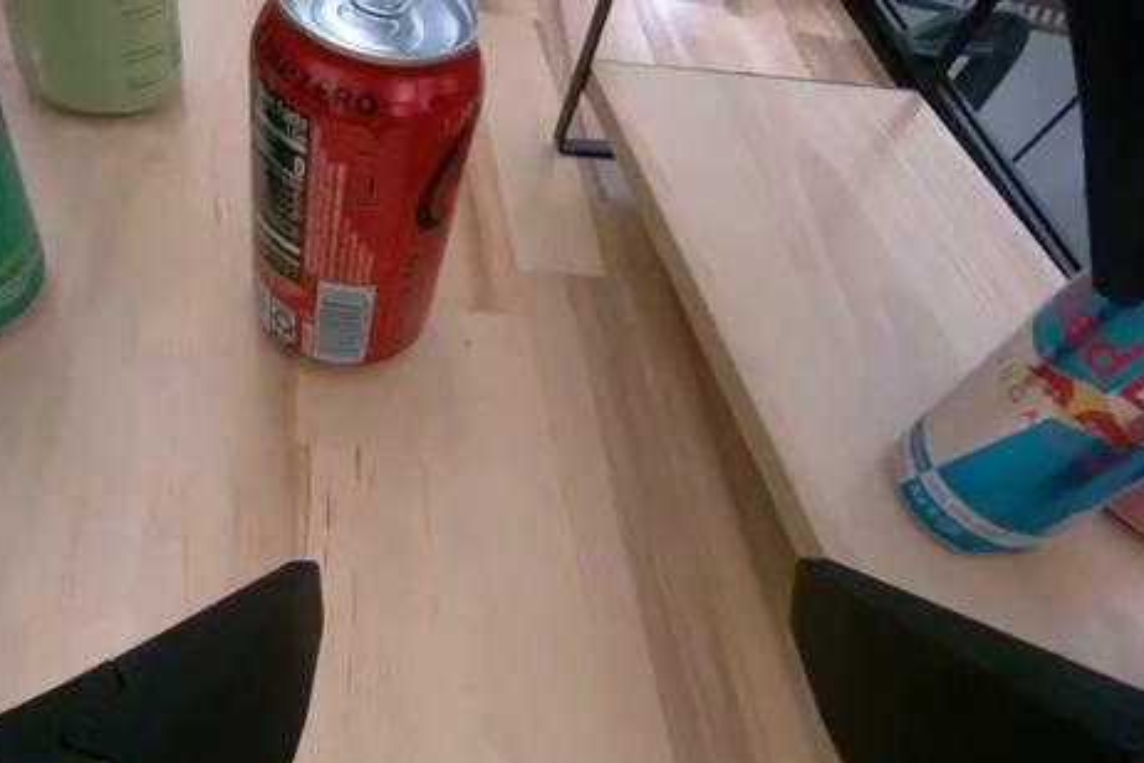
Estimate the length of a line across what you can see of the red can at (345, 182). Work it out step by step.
True size ≈ 6.0 cm
Endpoints: (253, 182), (459, 182)
Size in the image = 459 - 253 = 206 px
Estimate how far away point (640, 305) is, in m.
0.350
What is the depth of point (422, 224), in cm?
24.1
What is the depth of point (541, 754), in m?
0.235
